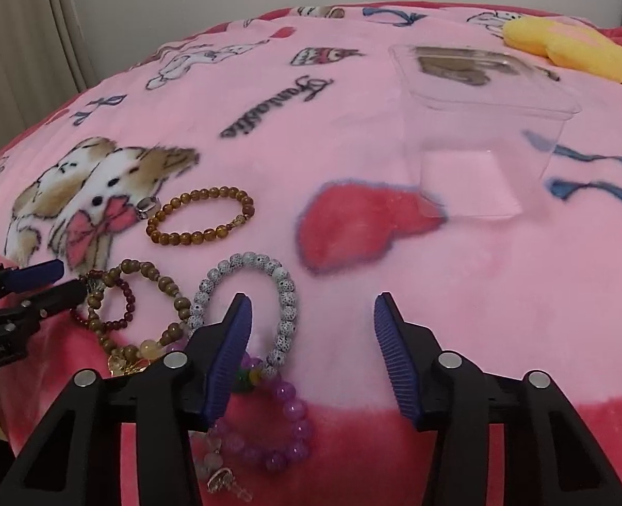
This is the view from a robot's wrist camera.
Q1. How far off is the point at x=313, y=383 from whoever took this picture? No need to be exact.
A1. About 13 cm.

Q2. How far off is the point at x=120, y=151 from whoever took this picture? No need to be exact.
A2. About 28 cm.

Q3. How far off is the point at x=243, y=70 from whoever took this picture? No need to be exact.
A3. About 41 cm.

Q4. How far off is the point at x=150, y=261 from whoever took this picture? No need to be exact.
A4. About 18 cm.

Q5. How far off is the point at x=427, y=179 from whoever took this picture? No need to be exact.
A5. About 19 cm.

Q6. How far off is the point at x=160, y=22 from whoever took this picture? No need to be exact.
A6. About 119 cm.

